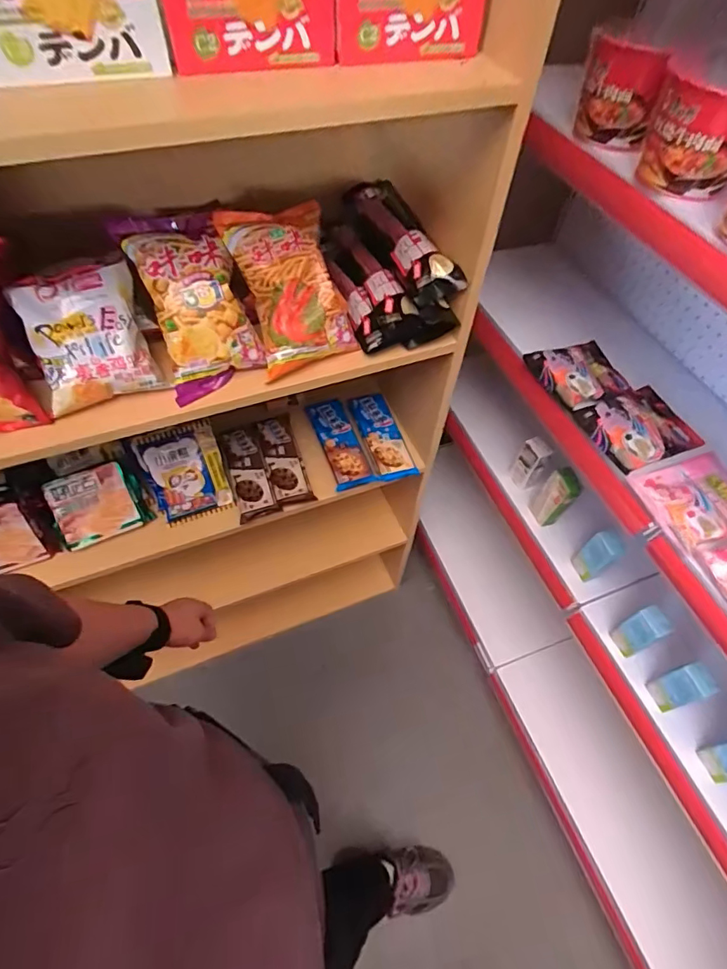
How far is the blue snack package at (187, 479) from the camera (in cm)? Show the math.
Opposite edges: (167, 428), (195, 516)
True size ~ 16.7 cm
Size in pixels = sqrt((195 - 167)**2 + (516 - 428)**2) = 92 px
Focal length ~ 500 px
Depth = focal length * true size / size in pixels = 500 * 16.7 / 92 = 90.8 cm
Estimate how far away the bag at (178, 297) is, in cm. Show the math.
Opposite edges: (149, 215), (220, 388)
True size ~ 24.3 cm
Size in pixels = sqrt((220 - 149)**2 + (388 - 215)**2) = 187 px
Depth = focal length * true size / size in pixels = 500 * 24.3 / 187 = 65.0 cm
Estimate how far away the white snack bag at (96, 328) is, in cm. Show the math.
Opposite edges: (64, 268), (109, 399)
True size ~ 16.8 cm
Size in pixels = sqrt((109 - 64)**2 + (399 - 268)**2) = 139 px
Depth = focal length * true size / size in pixels = 500 * 16.8 / 139 = 60.4 cm
